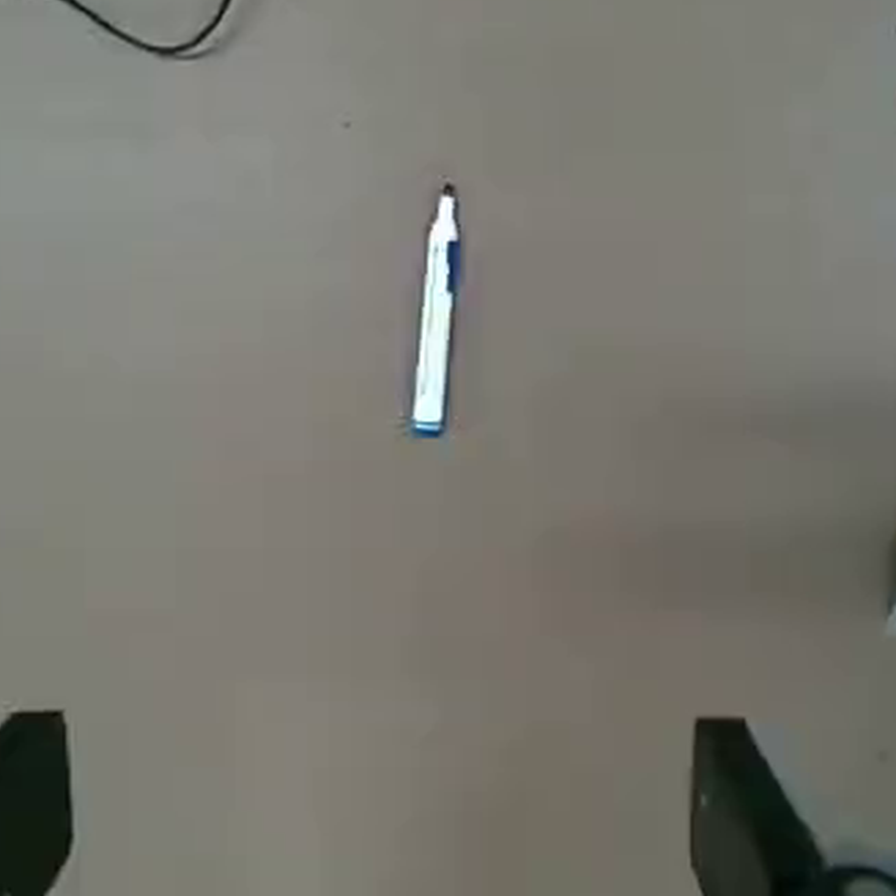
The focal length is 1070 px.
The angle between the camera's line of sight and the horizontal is 81 degrees.
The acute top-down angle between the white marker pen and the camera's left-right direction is 85 degrees.
